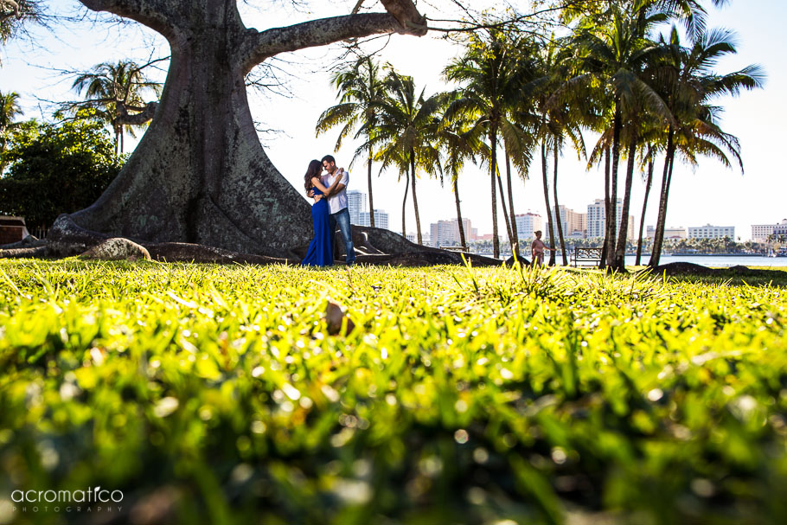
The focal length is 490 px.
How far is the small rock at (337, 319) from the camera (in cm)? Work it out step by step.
Edge pixels: (333, 301), (333, 335)
True size ≈ 14.5 cm
Size in pixels = 335 - 301 = 34 px
Depth = focal length · true size / size in pixels = 490 · 14.5 / 34 = 209.0 cm
